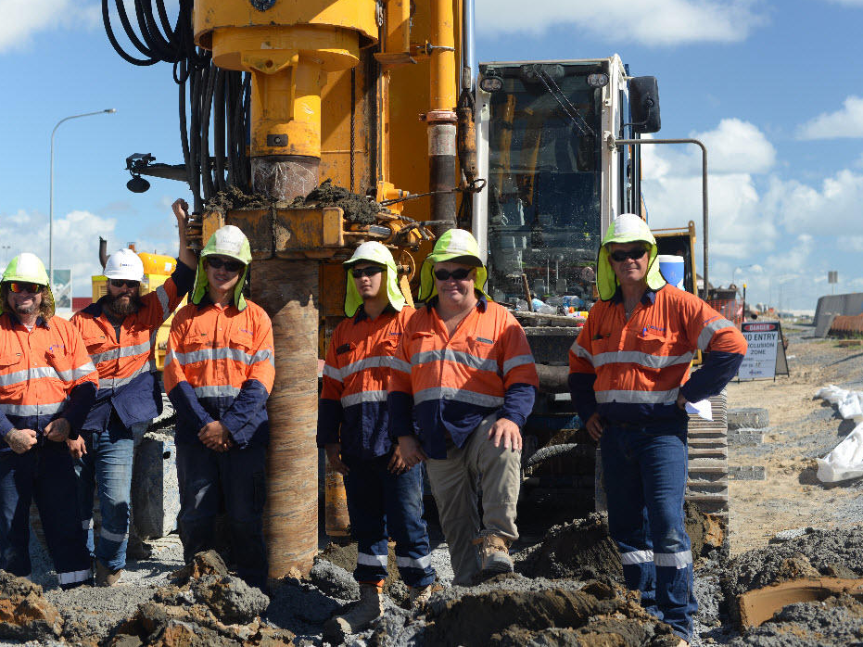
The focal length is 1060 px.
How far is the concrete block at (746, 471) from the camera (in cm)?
1105.5
